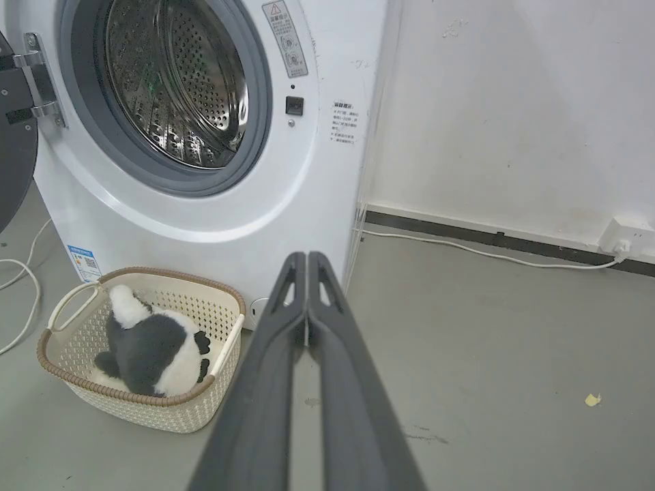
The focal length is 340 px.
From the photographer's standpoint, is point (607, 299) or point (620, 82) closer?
point (620, 82)

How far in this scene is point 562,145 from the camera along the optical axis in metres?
0.854

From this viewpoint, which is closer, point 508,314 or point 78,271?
point 78,271

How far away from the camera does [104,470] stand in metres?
0.480

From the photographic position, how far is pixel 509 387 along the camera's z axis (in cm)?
68.0

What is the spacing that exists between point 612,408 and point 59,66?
112.2 cm

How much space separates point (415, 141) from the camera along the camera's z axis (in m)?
0.926

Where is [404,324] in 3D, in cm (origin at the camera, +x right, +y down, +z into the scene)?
(17.4, 17.9, 78.7)

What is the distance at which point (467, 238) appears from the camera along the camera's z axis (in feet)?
3.451

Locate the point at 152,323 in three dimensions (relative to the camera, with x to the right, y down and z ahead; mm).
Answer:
(-302, 135, 558)

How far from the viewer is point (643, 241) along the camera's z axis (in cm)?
90.7

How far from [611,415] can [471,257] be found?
474mm

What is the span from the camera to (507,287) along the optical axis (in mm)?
915

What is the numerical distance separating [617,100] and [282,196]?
81.0cm

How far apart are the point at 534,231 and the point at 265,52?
3.003ft

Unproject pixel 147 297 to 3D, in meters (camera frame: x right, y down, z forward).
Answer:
(-0.360, 0.105, 0.646)

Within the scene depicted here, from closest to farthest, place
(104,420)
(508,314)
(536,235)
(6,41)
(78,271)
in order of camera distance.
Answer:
(6,41) → (104,420) → (78,271) → (508,314) → (536,235)

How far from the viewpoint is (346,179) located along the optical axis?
1.443ft

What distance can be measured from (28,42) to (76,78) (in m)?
0.086

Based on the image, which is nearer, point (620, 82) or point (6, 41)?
point (6, 41)

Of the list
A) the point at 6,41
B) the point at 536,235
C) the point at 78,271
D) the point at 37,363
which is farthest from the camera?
the point at 536,235

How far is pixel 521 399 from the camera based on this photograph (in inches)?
25.95

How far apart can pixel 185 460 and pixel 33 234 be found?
34.27 inches
